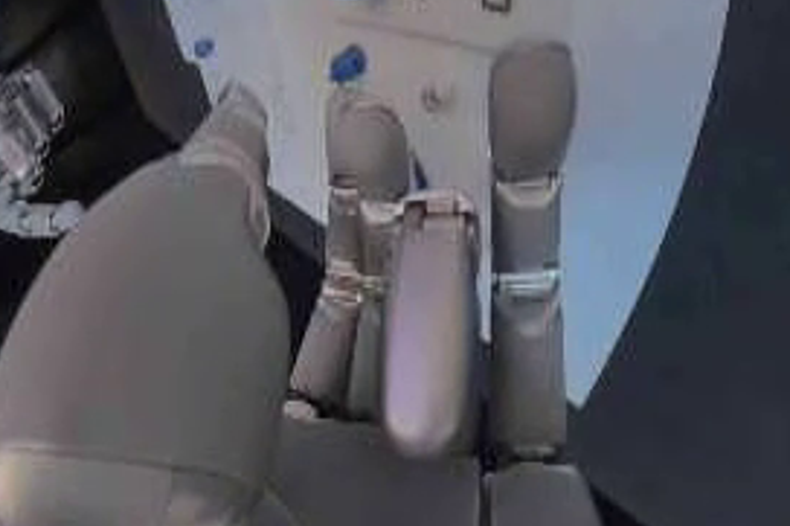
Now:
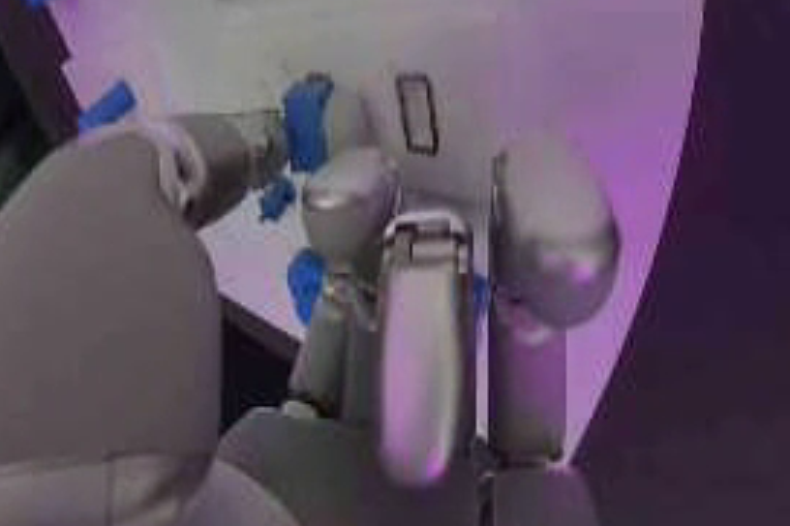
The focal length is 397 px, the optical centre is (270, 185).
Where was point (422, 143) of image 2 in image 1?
[496, 1]
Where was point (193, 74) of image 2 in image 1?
out of view
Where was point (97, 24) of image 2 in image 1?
out of view
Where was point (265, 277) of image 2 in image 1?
[317, 162]
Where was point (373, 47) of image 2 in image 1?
out of view
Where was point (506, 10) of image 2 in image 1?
out of view
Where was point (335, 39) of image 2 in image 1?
out of view
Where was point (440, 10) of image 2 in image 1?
out of view
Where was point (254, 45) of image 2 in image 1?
out of view
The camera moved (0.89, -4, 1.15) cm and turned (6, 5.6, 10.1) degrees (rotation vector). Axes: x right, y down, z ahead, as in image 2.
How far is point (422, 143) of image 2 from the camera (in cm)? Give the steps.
Match in image 1: (496, 1)
Lens distortion: too large to triangulate
Depth by eye: about 12.1 cm
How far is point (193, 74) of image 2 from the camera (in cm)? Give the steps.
Match in image 1: out of view, so can't triangulate
Depth by eye: about 19.3 cm
